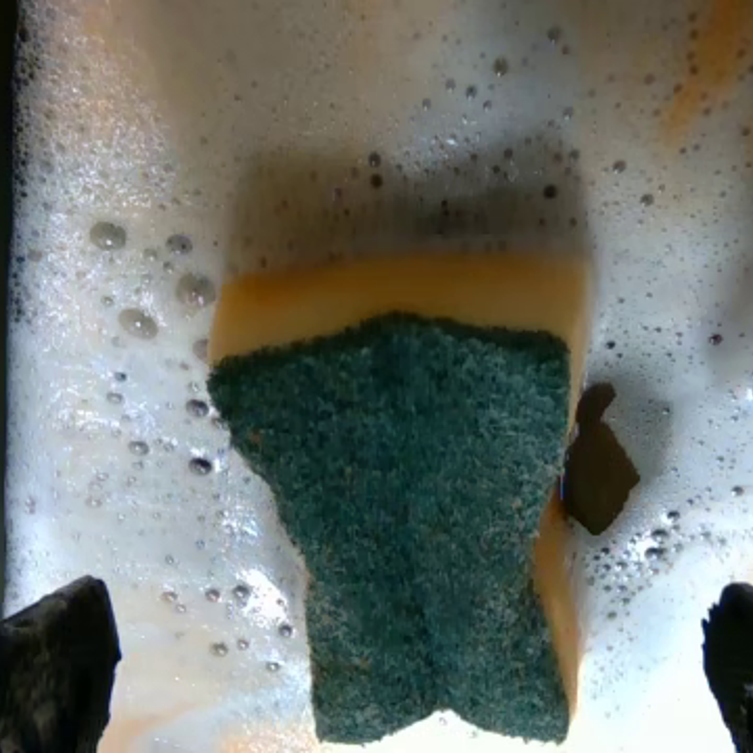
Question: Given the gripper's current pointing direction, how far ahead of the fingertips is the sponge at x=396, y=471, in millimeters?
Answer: 7 millimeters

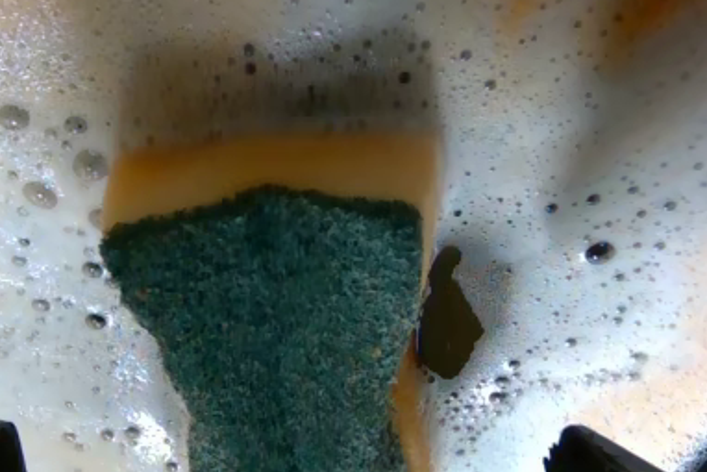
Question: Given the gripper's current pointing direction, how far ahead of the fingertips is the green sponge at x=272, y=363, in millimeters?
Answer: 8 millimeters

